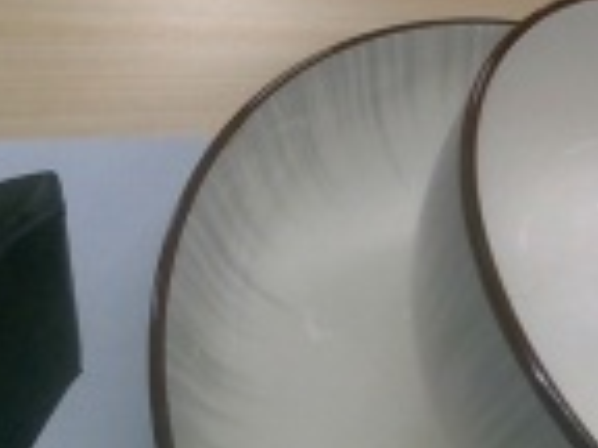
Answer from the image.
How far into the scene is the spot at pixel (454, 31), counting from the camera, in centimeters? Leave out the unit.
20.3

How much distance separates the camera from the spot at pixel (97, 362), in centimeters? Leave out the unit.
17.1

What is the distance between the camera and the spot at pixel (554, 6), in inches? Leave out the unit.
5.7

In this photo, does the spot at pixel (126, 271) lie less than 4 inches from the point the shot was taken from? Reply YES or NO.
NO.

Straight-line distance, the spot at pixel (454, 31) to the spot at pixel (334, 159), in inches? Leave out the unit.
1.7

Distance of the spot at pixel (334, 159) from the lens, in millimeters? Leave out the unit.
191

